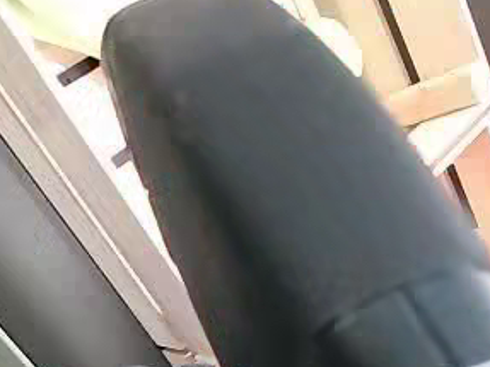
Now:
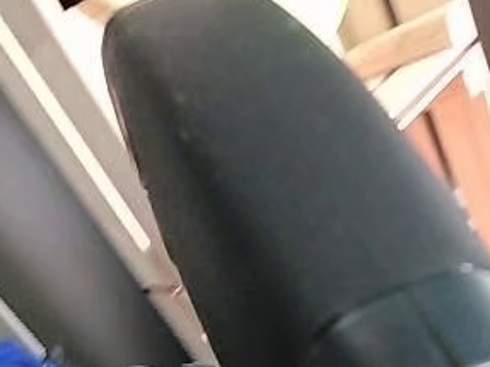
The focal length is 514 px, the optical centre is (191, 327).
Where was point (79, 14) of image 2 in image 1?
[89, 82]
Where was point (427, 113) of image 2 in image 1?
[454, 167]
